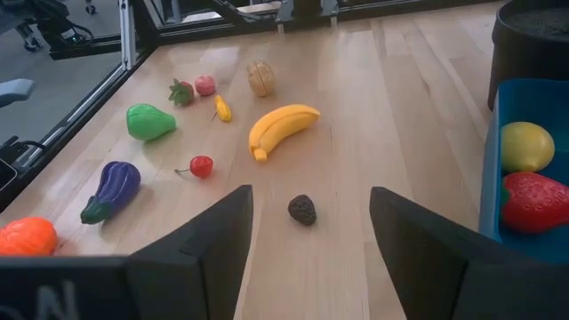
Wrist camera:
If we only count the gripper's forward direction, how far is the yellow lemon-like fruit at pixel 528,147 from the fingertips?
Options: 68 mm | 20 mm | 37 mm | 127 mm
127 mm
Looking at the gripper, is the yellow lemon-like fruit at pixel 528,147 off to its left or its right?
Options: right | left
right
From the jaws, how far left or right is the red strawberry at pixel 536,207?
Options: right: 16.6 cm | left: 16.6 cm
right: 16.6 cm
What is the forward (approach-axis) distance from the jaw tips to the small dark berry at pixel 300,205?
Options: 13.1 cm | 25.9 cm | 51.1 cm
13.1 cm
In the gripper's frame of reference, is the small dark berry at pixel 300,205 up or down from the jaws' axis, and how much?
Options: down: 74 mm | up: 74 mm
down: 74 mm
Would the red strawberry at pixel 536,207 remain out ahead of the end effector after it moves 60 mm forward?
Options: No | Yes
Yes
